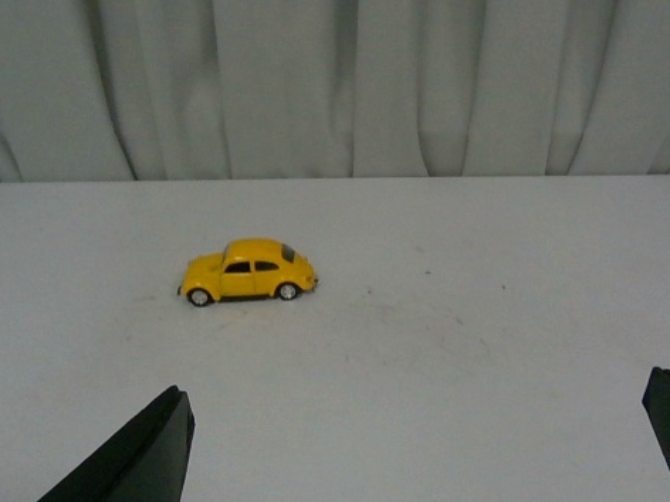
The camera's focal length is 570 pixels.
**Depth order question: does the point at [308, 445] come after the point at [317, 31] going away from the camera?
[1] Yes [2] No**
2

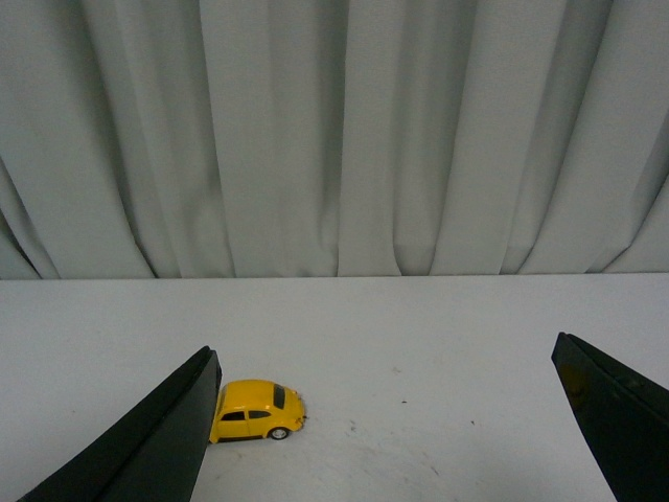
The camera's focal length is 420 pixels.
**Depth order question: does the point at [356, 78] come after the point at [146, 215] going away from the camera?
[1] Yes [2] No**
2

